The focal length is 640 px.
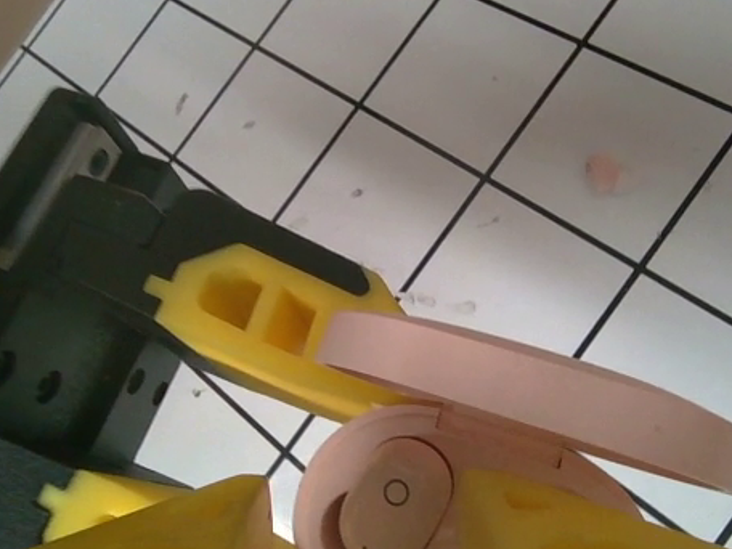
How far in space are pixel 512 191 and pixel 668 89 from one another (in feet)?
0.336

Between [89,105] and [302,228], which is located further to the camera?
[302,228]

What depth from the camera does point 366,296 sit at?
0.390 ft

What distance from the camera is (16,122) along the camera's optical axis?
0.509 meters

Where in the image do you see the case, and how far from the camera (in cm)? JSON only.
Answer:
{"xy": [395, 503], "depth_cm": 10.3}

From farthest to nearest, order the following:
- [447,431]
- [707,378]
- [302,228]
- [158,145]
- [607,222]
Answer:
[158,145], [302,228], [607,222], [707,378], [447,431]

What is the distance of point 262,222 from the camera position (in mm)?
116

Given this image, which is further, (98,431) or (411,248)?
(411,248)

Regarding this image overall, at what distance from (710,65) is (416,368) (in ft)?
1.160

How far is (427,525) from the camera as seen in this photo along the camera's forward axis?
4.00 inches

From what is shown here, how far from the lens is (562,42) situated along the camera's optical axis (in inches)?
15.09

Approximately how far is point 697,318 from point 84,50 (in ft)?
1.583

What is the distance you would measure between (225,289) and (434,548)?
57 millimetres

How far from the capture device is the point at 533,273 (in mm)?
355

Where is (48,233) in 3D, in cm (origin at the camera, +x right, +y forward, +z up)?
(-5.7, 11.3, 0.7)

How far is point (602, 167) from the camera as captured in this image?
0.357m

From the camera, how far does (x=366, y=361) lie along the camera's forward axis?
8.3cm

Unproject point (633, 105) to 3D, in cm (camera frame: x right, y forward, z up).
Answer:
(15.1, 36.1, 9.6)
